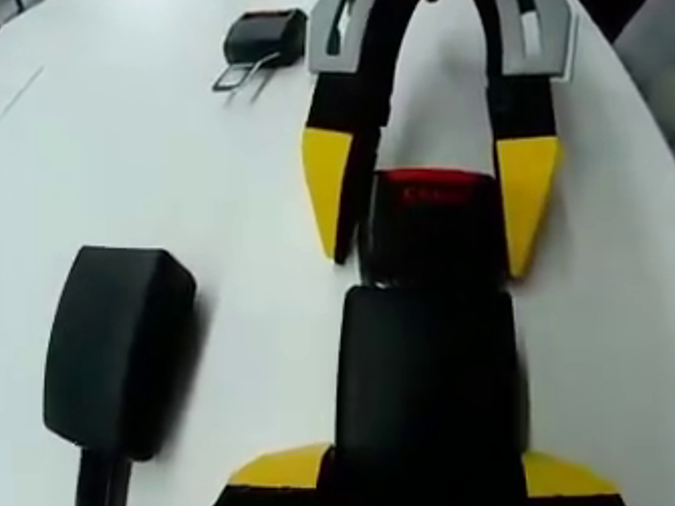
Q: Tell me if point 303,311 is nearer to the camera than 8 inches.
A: Yes.
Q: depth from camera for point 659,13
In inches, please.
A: The camera is 7.9 inches from point 659,13.
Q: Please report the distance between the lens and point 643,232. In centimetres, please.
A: 14.9 centimetres or so.
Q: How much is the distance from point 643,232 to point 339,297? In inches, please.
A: My estimate is 5.2 inches.
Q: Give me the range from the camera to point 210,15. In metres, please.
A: Somewhere near 0.338 metres.
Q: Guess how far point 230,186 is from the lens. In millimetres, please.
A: Estimated at 199 millimetres.
